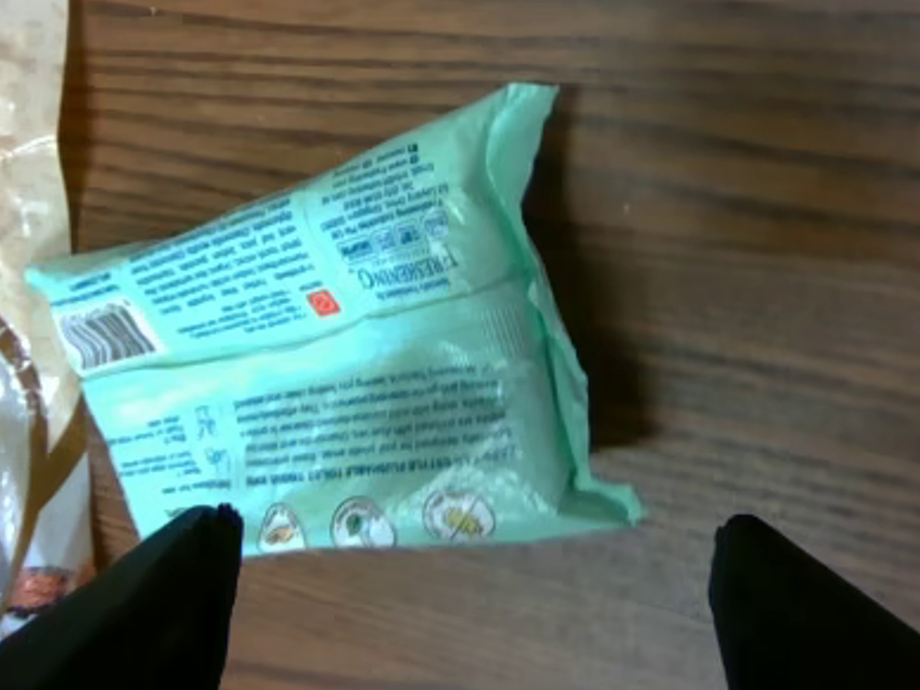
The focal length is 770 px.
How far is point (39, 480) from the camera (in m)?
0.19
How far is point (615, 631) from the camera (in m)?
0.16
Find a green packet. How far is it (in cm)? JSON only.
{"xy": [321, 347], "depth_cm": 14.2}
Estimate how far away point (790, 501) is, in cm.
14.3
